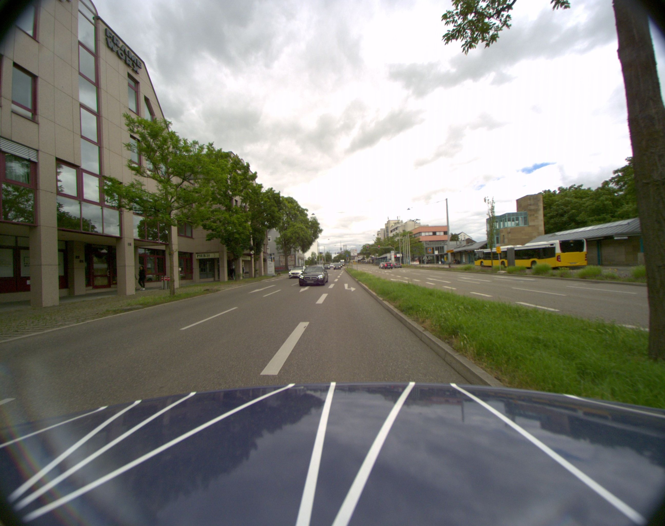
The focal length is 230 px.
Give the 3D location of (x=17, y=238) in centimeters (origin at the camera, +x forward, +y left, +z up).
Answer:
(1183, 1602, 139)

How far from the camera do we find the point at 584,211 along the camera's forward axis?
4697 centimetres

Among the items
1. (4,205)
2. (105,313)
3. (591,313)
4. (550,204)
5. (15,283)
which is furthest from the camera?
(550,204)

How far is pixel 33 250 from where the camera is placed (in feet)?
40.9

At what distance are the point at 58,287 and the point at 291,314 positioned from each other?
11.3 m

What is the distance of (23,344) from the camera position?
17.8 ft

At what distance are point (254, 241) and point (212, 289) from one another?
1145 cm

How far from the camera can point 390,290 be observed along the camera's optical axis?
990cm

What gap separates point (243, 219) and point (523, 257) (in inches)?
1274

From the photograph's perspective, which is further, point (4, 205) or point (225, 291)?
point (225, 291)

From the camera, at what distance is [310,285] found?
716 inches

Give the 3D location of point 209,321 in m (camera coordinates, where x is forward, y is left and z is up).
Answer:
(7.38, 3.91, -1.75)

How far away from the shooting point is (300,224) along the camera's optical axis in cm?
4249

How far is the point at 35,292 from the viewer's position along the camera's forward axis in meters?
12.4

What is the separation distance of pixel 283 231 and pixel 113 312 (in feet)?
128

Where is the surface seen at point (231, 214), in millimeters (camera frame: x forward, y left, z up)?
(20760, 9127, 4549)

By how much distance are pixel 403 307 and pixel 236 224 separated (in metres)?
16.7

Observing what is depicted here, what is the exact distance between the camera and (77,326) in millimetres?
6939

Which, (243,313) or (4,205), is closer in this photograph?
(243,313)

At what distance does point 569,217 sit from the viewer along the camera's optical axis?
48572mm

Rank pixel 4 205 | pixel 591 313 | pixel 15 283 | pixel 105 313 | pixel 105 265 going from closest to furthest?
pixel 591 313
pixel 105 313
pixel 4 205
pixel 15 283
pixel 105 265

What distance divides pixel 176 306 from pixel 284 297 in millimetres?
4805

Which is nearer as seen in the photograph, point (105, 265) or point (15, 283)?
point (15, 283)
